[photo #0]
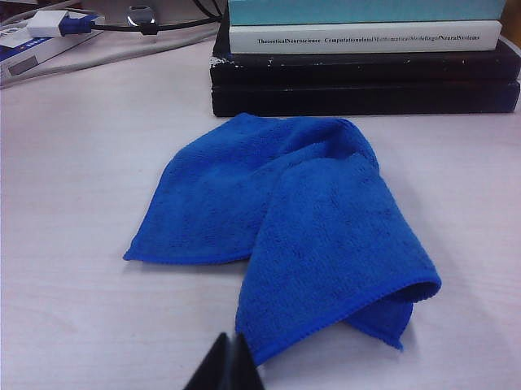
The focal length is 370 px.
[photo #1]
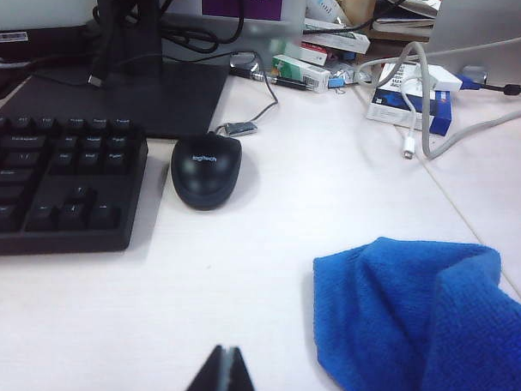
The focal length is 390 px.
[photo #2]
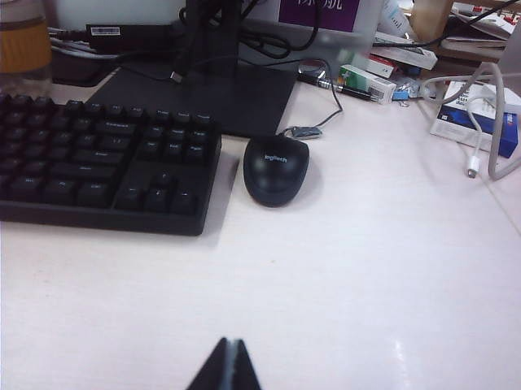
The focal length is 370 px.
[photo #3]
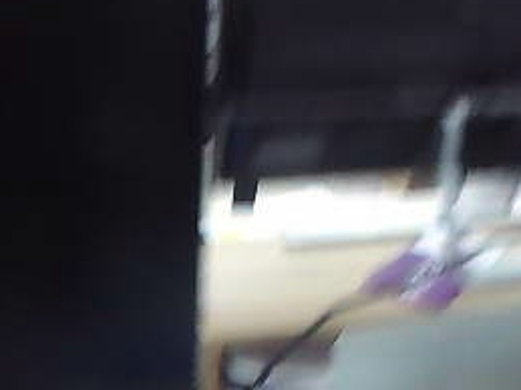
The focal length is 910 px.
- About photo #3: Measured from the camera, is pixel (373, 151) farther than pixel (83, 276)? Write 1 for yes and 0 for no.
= 1
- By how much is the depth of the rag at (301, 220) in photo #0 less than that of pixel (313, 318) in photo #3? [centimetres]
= 59.8
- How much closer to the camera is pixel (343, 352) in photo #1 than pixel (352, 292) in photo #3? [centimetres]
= 62.3
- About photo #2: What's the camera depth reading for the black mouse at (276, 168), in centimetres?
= 32.4
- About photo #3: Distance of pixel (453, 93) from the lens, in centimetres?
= 88.2
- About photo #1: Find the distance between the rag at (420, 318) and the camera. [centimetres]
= 22.1
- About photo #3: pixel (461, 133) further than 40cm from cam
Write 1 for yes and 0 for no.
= 1
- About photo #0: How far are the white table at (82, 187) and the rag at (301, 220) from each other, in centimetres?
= 19.2
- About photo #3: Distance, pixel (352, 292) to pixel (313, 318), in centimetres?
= 6.3
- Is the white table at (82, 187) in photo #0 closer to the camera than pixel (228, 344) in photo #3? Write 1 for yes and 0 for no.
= 1
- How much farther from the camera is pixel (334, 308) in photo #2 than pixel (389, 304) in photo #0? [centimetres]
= 5.9
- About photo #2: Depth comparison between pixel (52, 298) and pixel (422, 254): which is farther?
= pixel (422, 254)
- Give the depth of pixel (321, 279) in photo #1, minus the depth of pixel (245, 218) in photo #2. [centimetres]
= -5.9
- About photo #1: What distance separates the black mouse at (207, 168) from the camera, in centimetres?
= 32.4
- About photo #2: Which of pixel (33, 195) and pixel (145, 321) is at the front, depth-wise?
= pixel (145, 321)
